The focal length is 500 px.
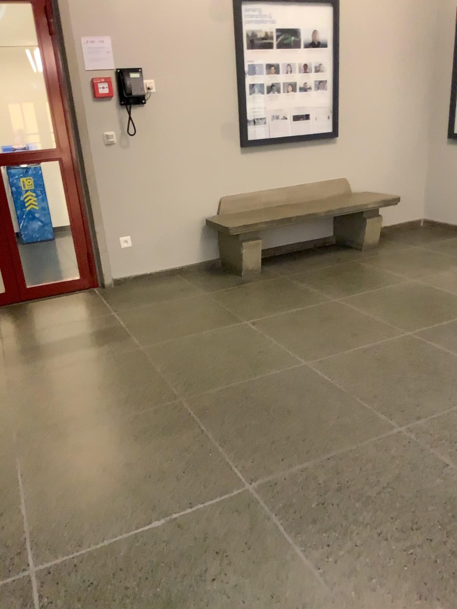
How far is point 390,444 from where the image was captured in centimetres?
192

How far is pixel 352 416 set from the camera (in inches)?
83.9

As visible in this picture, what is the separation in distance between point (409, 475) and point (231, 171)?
3.14 metres

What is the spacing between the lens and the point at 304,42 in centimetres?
425

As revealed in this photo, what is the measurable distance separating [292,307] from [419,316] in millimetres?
795

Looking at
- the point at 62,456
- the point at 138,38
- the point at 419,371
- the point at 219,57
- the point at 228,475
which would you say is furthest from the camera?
the point at 219,57

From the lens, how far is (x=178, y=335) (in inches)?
121

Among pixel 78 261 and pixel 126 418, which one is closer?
pixel 126 418

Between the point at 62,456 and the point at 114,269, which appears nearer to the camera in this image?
the point at 62,456

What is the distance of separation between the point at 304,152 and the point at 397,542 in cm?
368

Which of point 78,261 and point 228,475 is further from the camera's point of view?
point 78,261

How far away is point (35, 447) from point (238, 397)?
89 centimetres

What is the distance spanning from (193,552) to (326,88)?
4059mm

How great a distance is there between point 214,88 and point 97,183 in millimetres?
1214

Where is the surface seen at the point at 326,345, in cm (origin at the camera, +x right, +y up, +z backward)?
(55, -26, -280)

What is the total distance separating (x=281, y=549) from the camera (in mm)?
1484

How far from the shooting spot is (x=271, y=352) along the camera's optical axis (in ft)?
9.09

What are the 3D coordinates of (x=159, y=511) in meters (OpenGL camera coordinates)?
(-0.23, -0.71, -1.67)

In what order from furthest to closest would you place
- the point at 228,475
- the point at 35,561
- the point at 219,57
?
the point at 219,57 → the point at 228,475 → the point at 35,561

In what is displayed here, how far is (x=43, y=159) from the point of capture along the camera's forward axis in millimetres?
3701

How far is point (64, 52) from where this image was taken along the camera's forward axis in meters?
3.52

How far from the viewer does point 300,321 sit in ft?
10.3

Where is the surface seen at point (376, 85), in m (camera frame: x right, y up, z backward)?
(1.38, 1.98, -4.70)
